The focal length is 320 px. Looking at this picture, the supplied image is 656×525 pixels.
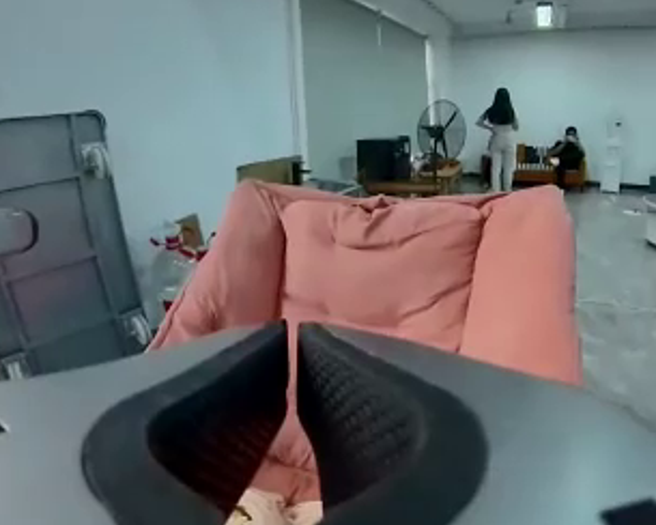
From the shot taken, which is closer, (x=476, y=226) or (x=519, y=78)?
(x=476, y=226)

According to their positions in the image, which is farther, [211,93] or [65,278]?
[211,93]

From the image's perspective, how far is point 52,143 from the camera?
0.98 metres

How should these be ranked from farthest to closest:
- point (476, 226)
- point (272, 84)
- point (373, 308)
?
point (272, 84) → point (373, 308) → point (476, 226)

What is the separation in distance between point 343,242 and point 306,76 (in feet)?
7.78

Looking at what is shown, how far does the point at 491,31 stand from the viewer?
401.9 cm

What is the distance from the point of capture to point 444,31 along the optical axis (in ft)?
13.85

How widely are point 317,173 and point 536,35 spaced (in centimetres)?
427.2

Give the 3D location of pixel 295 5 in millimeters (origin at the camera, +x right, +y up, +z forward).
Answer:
(-216, 1940, 1960)

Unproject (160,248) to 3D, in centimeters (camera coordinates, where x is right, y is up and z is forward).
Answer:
(-78.5, 3.4, 144.2)

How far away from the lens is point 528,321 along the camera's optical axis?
1.411 feet

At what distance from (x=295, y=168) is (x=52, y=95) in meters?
1.70

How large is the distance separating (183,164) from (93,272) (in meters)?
0.78

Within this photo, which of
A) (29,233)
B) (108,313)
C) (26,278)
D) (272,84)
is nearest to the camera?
(29,233)

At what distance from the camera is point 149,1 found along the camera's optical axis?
1174 mm

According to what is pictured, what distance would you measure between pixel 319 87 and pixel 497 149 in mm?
3041

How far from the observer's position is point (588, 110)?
12.745 feet

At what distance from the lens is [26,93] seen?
0.92 m

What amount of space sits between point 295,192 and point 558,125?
17.336ft

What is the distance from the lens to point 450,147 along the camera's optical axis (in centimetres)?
381.9

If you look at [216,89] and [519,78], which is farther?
[519,78]

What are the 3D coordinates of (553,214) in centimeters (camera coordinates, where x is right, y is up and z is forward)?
(35.0, 5.5, 46.0)

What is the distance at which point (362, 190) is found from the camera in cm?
293.9
